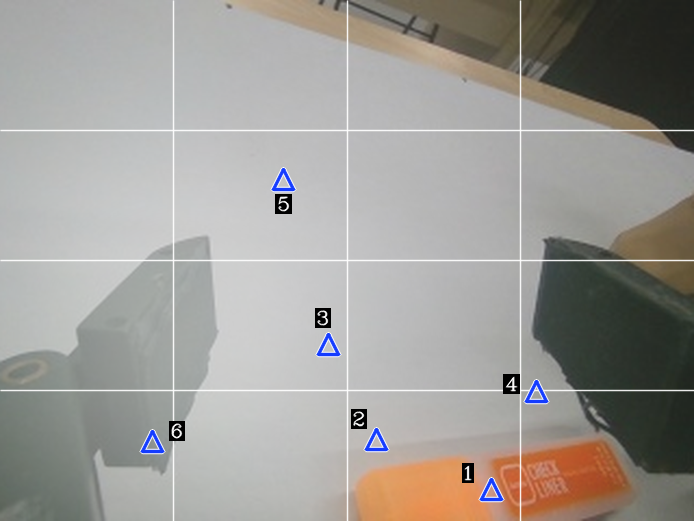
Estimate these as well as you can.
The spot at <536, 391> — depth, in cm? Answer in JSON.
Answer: {"result_cm": 20.7}
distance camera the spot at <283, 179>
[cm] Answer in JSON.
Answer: {"result_cm": 22.1}
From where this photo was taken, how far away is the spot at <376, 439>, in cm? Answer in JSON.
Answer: {"result_cm": 15.9}
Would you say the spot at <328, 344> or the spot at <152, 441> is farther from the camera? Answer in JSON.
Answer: {"result": "spot at <328, 344>"}
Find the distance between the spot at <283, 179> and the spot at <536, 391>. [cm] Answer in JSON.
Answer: {"result_cm": 14.8}
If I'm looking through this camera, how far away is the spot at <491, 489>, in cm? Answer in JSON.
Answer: {"result_cm": 14.5}
